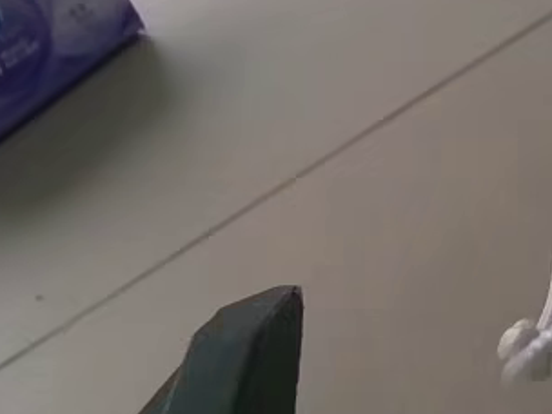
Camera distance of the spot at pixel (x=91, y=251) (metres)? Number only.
0.259

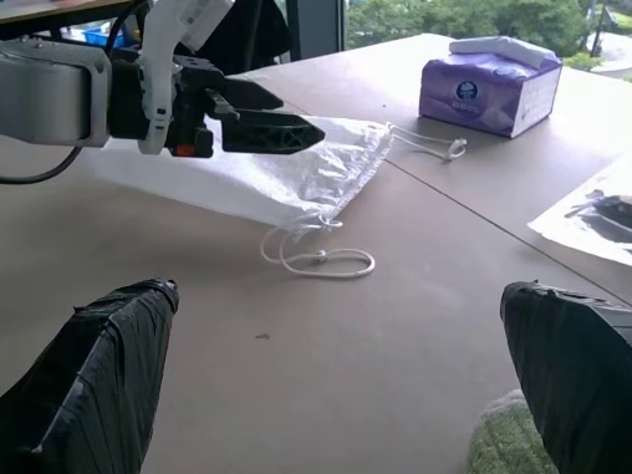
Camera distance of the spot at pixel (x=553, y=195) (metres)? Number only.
0.394

